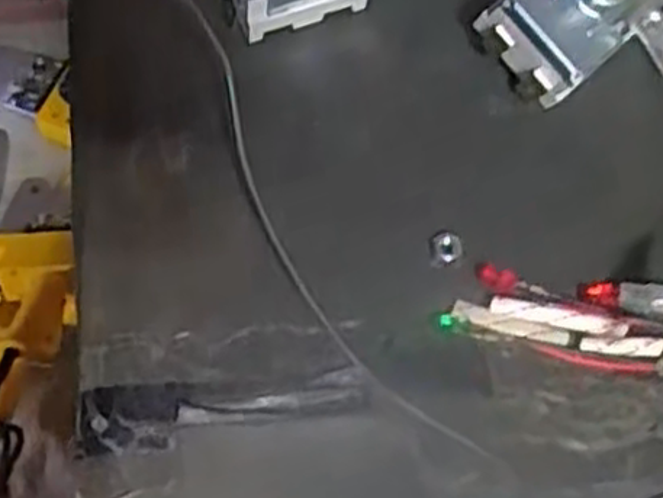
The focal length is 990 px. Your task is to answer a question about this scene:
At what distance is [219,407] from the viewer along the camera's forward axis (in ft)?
0.76

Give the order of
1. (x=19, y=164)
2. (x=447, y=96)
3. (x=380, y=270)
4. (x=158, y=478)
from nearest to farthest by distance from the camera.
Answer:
(x=158, y=478), (x=380, y=270), (x=447, y=96), (x=19, y=164)

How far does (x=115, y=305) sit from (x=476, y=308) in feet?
0.29

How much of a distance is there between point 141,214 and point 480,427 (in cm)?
10.1

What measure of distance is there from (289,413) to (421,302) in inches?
1.72

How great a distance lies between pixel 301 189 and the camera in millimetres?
259

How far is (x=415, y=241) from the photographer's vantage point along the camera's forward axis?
25.4 cm

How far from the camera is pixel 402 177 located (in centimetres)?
26.6

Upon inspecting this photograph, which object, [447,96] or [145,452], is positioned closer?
[145,452]

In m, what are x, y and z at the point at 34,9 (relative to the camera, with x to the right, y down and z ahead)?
(-0.371, -0.299, 1.213)

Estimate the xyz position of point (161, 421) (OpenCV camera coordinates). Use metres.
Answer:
(-0.039, 0.040, 0.227)

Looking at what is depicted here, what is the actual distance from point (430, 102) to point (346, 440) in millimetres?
101

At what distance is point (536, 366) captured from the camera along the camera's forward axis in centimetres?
24.2

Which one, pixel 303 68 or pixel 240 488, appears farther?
pixel 303 68

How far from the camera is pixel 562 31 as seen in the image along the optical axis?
0.856ft

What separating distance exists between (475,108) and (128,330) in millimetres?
112

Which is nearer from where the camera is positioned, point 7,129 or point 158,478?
point 158,478

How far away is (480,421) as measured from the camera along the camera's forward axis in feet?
0.76

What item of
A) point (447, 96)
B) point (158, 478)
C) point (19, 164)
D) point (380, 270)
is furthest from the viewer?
point (19, 164)

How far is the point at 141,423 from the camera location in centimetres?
22.7

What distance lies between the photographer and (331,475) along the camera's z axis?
22.4 cm

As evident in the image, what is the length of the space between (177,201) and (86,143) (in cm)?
3.4

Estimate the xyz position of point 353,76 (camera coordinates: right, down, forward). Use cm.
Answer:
(0.6, -4.8, 28.2)
